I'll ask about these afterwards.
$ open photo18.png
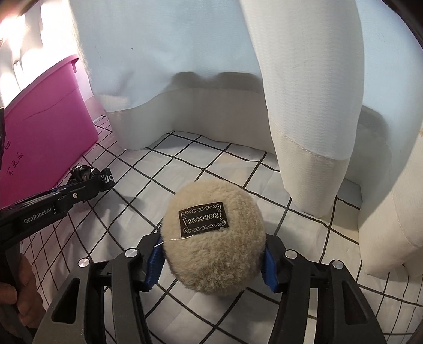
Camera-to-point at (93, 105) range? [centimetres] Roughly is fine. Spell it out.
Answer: Thirty-five centimetres
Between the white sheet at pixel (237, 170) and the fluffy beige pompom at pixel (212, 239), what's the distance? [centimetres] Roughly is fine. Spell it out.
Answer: Eleven centimetres
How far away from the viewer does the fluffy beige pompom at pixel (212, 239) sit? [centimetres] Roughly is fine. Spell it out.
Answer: Eight centimetres
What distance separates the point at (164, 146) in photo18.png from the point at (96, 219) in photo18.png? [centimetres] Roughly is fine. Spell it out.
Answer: Fourteen centimetres
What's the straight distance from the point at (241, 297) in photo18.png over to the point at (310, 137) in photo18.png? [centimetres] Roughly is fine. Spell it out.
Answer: Twelve centimetres
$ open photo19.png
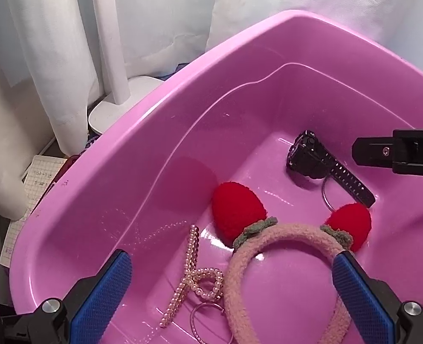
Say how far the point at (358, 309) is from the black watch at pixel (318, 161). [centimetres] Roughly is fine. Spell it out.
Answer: Twenty-five centimetres
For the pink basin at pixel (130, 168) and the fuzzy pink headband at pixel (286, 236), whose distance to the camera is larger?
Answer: The fuzzy pink headband
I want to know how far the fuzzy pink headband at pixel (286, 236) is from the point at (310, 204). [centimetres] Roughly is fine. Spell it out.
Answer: Eight centimetres
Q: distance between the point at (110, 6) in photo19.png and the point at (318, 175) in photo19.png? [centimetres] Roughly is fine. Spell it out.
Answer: Thirty-four centimetres
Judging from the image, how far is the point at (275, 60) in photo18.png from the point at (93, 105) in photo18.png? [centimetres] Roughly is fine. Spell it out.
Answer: Forty-six centimetres
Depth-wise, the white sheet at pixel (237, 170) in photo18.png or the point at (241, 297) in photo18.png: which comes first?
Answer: The point at (241, 297) in photo18.png
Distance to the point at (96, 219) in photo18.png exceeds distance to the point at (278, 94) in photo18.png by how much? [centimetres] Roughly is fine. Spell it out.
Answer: Seven centimetres
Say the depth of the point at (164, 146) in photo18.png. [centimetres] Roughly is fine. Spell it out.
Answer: Twenty-three centimetres
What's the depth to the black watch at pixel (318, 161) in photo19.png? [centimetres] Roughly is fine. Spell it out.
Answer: Thirty centimetres
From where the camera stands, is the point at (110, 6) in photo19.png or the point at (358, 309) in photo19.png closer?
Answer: The point at (358, 309) in photo19.png
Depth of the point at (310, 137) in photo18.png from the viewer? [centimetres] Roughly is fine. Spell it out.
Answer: Nine centimetres
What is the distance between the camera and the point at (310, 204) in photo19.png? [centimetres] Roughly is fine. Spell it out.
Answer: Thirty-two centimetres
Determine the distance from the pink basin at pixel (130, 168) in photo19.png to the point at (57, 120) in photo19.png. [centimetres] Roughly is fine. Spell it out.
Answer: Twenty-two centimetres
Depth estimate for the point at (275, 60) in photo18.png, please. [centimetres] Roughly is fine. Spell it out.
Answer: Eight centimetres
